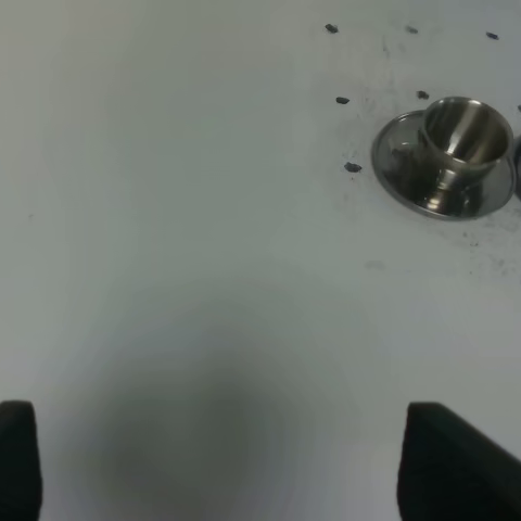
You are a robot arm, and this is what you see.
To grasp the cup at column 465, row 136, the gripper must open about 0.053 m.
